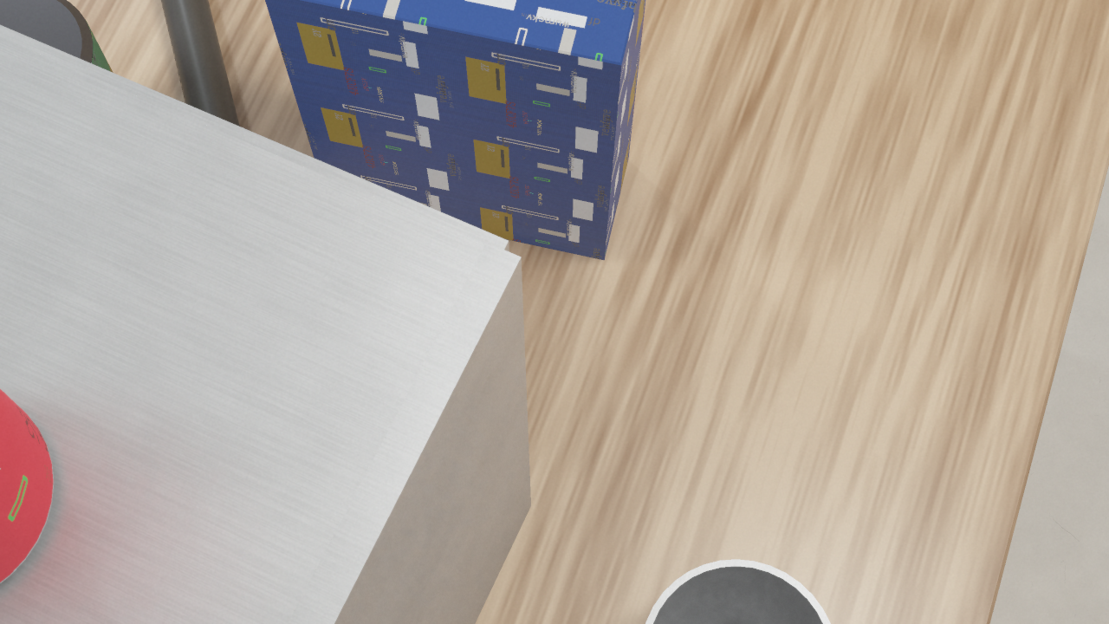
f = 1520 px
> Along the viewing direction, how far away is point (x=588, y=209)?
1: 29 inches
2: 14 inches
1
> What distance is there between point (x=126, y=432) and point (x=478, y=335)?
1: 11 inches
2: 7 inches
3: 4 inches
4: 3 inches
3
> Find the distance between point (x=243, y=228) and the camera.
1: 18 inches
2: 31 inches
1
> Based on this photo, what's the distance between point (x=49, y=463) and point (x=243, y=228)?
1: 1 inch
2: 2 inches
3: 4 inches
3
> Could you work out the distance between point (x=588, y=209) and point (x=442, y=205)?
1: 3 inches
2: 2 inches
1
